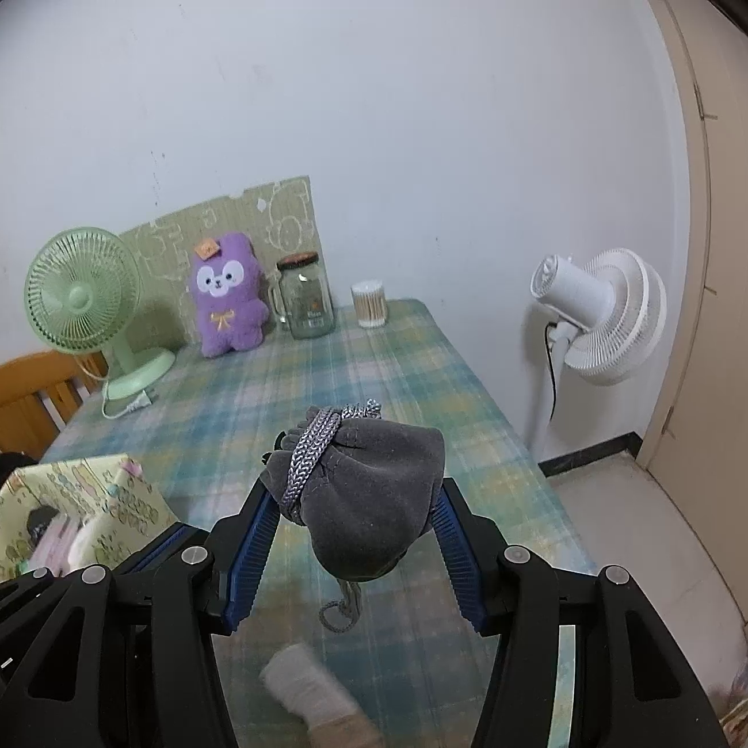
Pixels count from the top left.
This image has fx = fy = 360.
> In terms of distance to the camera, which is greater: the white floor fan or the grey pouch?
The white floor fan.
> How wide is the grey pouch from the gripper's point of view, in mm?
37 mm.
> What's the distance from my viewpoint to the purple plush, in mm?
567 mm.
